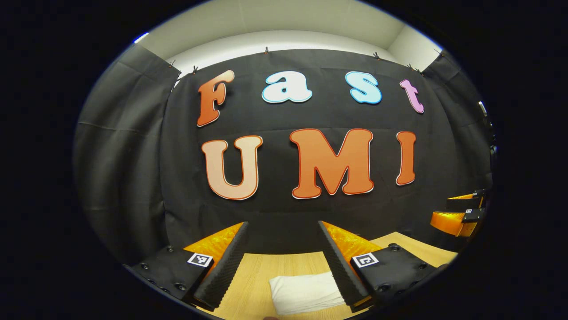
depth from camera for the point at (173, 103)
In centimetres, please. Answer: 62.8
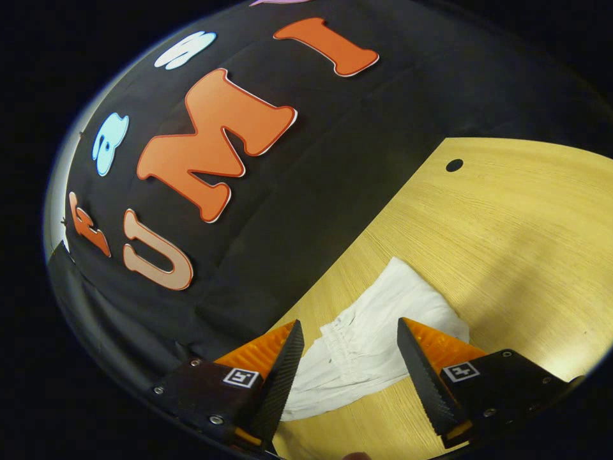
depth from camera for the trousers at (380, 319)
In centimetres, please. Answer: 34.2
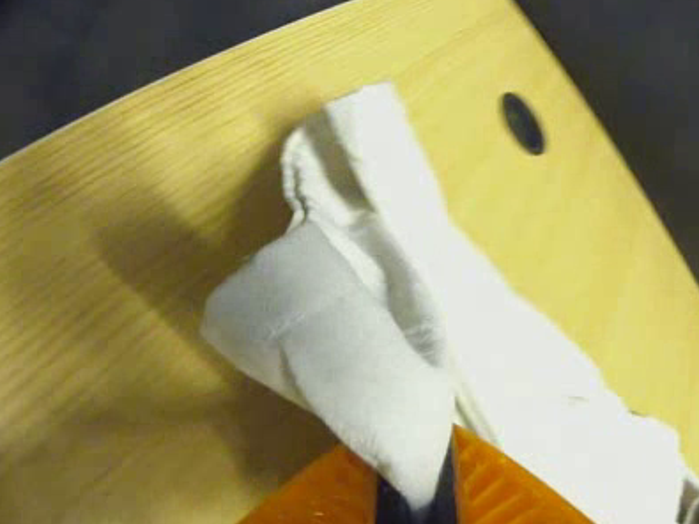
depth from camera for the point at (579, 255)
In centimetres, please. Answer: 40.4
